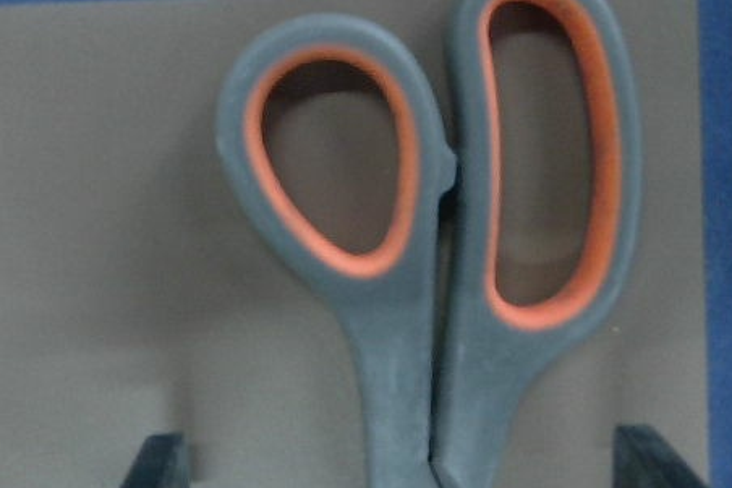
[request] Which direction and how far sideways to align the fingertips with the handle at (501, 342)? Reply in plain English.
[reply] Measured sideways from the fingers, the position of the handle at (501, 342) is 1.9 cm to the right.
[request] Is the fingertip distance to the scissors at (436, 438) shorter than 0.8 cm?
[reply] No.
